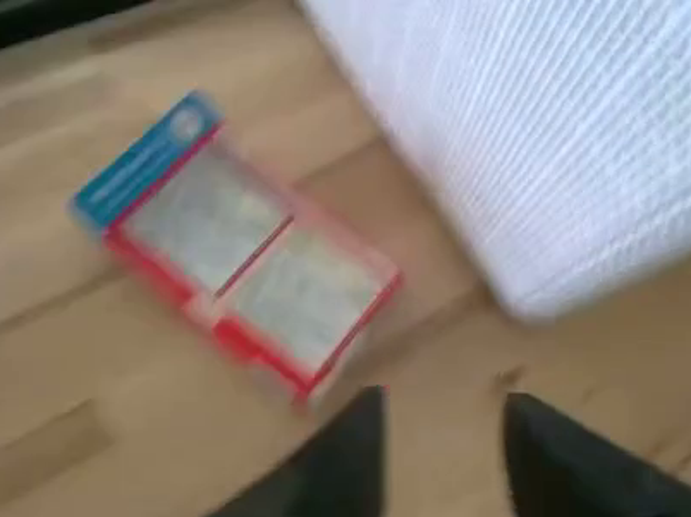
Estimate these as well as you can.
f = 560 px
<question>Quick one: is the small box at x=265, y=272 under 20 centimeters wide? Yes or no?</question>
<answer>Yes</answer>
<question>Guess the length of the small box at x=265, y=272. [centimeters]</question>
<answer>13.3</answer>
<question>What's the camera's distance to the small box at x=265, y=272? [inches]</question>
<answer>10.1</answer>
